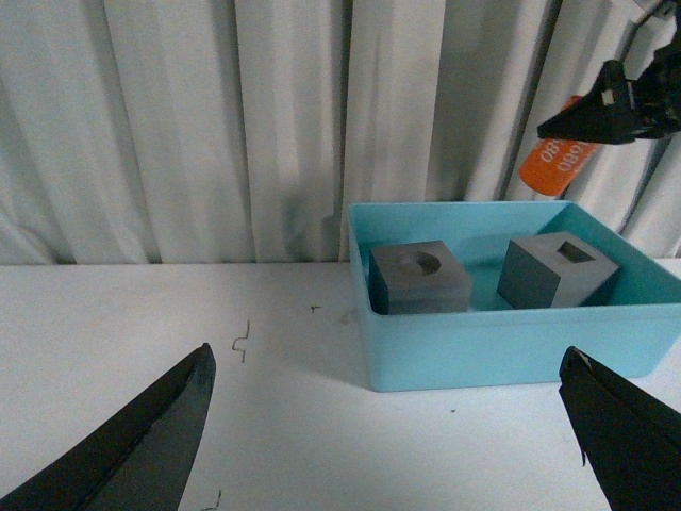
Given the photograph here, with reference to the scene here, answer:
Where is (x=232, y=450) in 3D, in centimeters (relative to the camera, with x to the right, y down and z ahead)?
(-9.2, 16.2, 36.2)

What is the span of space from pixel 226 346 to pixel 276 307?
8.8cm

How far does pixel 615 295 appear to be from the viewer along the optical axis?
495 millimetres

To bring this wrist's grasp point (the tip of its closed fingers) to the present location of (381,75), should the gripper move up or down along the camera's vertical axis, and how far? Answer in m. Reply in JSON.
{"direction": "up", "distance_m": 0.230}

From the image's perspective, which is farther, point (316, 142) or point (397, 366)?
point (316, 142)

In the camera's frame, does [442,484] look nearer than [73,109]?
Yes

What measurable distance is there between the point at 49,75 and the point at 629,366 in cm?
68.9

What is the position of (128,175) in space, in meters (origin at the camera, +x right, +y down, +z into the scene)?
(-0.271, -0.111, 0.540)

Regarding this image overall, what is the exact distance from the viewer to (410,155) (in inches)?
20.91

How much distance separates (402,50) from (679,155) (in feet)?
1.34

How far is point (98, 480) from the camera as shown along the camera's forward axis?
62 mm

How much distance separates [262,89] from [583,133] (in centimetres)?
32.8

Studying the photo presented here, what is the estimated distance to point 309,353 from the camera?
1.525 ft

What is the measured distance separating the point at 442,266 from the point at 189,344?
0.29 meters

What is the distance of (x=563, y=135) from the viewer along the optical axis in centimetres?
33.8

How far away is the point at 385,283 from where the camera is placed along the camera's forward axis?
430mm

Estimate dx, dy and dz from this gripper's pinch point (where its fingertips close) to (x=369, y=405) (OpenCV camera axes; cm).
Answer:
(2.0, 11.7, 30.7)

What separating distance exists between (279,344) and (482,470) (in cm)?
23.9

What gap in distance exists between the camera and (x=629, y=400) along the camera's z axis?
0.08 m

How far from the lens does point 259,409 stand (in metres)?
0.40

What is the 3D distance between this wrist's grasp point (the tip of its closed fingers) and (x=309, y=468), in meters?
0.29

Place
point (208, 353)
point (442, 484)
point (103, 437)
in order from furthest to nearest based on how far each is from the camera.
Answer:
point (442, 484)
point (208, 353)
point (103, 437)

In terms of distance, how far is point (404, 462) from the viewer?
0.36 meters

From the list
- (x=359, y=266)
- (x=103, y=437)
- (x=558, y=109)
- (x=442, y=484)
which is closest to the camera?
(x=103, y=437)

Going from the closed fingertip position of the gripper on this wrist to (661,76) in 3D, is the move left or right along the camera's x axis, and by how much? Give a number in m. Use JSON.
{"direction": "right", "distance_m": 0.206}

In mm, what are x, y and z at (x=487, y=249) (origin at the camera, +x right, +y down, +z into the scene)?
(208, -17, 596)

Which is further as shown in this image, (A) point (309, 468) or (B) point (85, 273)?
(B) point (85, 273)
